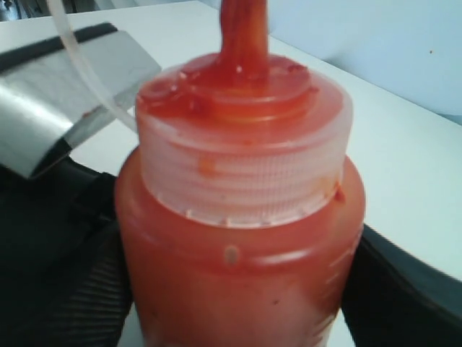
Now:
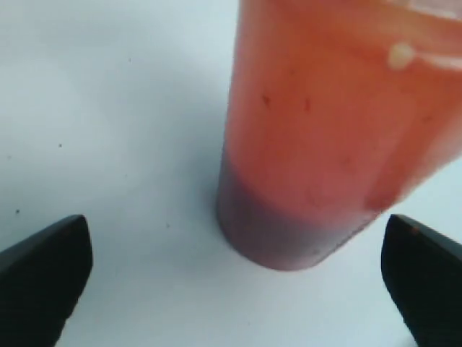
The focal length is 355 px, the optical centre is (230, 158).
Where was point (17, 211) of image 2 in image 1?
out of view
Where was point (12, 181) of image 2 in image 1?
out of view
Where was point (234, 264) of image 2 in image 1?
out of view
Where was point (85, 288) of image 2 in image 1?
on the gripper
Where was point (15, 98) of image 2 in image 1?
out of view
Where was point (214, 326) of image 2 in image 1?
out of view
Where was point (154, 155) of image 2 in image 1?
hidden
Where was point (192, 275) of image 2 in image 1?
out of view
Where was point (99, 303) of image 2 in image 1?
on the gripper
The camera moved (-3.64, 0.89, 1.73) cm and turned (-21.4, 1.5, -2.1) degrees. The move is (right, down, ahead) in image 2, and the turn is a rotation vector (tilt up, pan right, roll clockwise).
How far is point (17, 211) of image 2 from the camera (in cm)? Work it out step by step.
Match in image 1: out of view, so can't triangulate
Depth by eye ≈ 18.8 cm
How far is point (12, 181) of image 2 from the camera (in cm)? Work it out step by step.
Match in image 1: out of view, so can't triangulate
Depth by eye ≈ 19.5 cm
